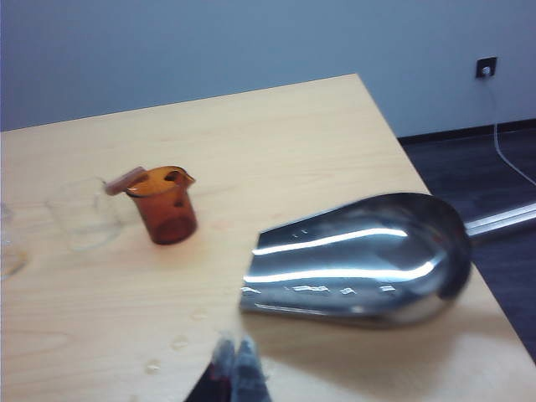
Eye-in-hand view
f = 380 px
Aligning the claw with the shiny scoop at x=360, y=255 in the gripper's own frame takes 7.3 centimetres to the right and 10.8 centimetres down.
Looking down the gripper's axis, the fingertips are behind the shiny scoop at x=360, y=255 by 16.6 centimetres.
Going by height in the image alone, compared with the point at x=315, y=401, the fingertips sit higher.
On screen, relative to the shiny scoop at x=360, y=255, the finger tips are lower.
